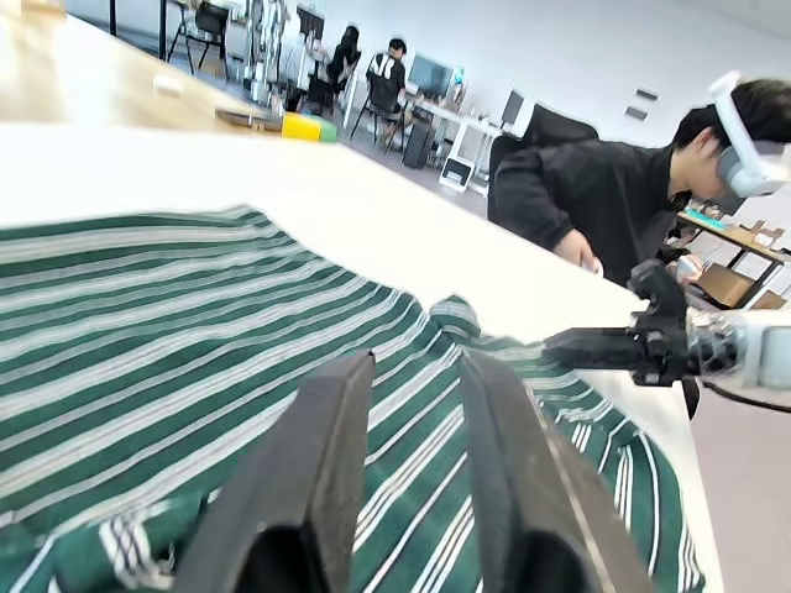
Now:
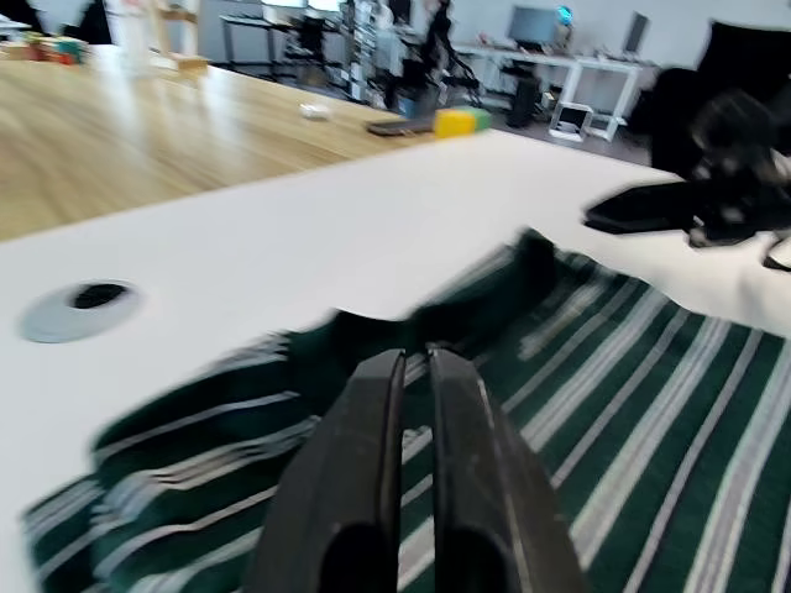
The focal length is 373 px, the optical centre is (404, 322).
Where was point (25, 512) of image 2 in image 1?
out of view
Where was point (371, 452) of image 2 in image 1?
on the gripper
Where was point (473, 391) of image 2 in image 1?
on the gripper
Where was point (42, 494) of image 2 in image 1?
out of view
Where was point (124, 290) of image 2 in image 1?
out of view
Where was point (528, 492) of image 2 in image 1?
on the gripper
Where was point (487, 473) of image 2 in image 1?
on the gripper
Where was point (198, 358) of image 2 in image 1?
out of view
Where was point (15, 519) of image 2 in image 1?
out of view
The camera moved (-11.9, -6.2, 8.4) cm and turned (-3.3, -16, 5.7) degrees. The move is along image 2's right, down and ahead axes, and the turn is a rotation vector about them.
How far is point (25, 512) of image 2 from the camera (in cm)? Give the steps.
Match in image 1: out of view, so can't triangulate
Depth by eye ≈ 13.6 cm
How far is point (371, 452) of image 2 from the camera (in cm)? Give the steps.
Match in image 1: it moves with the camera, so can't triangulate
Depth by eye ≈ 6.1 cm
